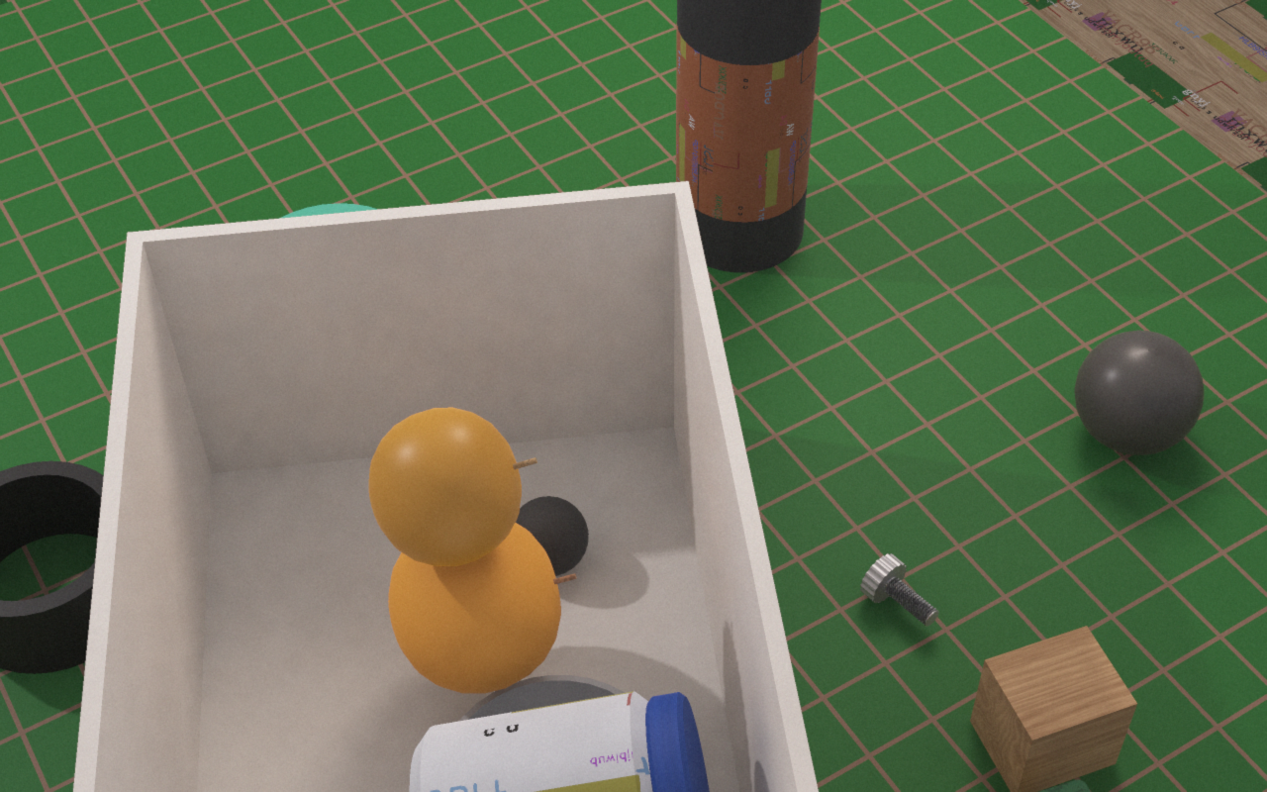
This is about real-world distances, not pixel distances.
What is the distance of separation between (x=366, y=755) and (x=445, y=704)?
4.4 cm

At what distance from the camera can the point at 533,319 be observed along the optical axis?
2.916 feet

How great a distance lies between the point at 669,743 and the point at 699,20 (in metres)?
0.40

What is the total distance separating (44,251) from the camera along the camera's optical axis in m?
1.06

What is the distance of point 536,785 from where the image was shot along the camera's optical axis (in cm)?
68.6

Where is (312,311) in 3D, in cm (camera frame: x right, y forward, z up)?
(-15.5, 86.7, 4.1)

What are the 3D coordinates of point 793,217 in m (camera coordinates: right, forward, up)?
(0.092, 1.030, 0.102)

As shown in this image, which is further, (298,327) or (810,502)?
(810,502)

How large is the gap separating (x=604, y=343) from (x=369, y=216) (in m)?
0.14

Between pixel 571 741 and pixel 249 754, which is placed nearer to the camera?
pixel 571 741

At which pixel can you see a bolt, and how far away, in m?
(892, 586), 0.876 m

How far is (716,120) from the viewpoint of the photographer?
0.96 metres

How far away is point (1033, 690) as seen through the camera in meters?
0.79

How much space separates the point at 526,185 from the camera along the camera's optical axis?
3.601ft

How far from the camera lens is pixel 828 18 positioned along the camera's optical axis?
120.5 centimetres

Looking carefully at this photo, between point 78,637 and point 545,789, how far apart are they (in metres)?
0.29

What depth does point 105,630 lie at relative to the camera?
0.68 metres

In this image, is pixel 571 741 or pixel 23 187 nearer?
pixel 571 741
